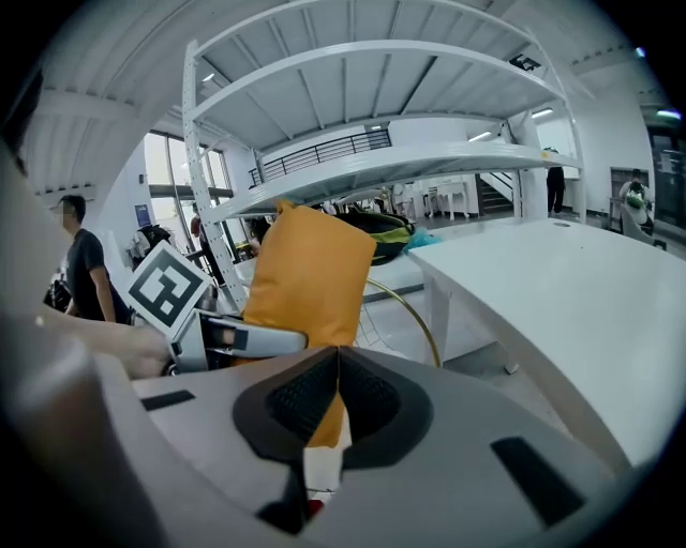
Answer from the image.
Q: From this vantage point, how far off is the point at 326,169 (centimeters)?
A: 40.0
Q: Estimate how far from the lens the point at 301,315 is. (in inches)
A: 6.9
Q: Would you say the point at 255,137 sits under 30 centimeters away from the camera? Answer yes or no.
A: no
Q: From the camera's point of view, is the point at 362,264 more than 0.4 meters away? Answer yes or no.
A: no
